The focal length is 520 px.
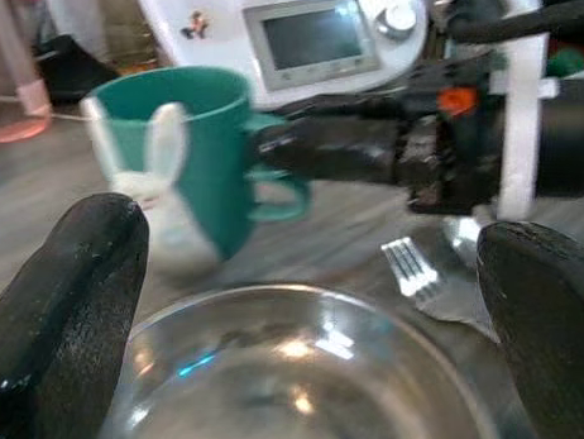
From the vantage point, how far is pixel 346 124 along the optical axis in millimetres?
216

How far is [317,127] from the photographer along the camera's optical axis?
220 millimetres

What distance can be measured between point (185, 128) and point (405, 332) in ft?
0.42

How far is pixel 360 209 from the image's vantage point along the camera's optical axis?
34.7cm

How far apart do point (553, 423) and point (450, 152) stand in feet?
0.43

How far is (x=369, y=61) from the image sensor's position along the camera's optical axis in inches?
19.28

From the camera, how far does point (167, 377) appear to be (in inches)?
8.62

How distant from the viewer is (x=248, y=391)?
0.724ft

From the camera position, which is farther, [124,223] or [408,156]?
[408,156]

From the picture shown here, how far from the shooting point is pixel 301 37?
0.47 m

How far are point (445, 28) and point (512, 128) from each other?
4.2 centimetres

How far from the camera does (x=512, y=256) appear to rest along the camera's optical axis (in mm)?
90

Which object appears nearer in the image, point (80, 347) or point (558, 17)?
point (80, 347)

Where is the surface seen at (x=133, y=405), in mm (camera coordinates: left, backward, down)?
(64, -207, 75)

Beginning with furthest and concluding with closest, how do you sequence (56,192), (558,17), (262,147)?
(56,192), (262,147), (558,17)

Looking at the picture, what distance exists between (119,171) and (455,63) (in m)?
0.16

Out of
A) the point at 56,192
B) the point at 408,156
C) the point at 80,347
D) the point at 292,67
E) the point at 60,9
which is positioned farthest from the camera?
the point at 60,9

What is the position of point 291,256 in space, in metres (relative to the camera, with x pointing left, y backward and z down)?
(0.001, -0.308, 0.022)

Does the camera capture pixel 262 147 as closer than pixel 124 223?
No

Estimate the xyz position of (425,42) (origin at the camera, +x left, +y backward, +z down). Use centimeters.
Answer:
(-13.5, -51.4, -18.0)

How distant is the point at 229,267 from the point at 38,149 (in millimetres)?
265

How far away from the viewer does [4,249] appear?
1.079 ft

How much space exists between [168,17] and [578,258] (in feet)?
1.42
